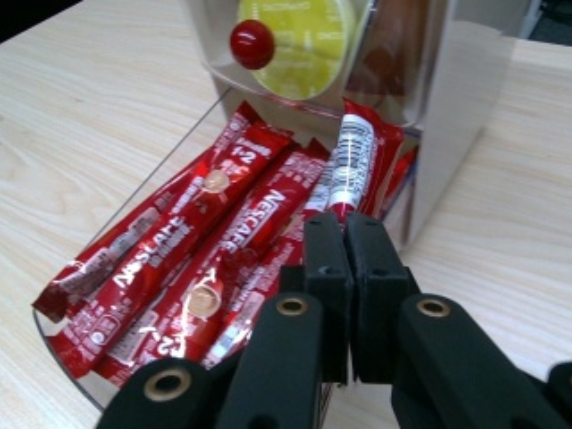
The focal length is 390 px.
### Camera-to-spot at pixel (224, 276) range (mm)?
175

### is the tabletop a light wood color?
Yes, it's a light wood-grain surface.

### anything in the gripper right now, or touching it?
Can't tell for sure; the jaws look closed right over the packets

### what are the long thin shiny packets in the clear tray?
Nescafe coffee sticks

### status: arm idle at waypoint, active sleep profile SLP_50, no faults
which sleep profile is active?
SLP_50

